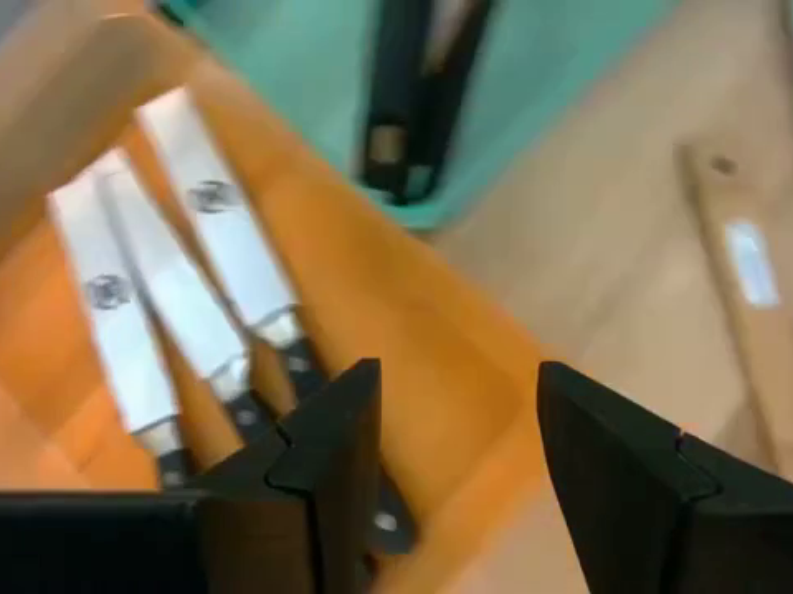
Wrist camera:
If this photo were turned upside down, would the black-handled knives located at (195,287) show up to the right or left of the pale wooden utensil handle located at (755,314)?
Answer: right
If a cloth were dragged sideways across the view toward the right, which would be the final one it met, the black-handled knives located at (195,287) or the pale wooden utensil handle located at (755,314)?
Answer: the pale wooden utensil handle
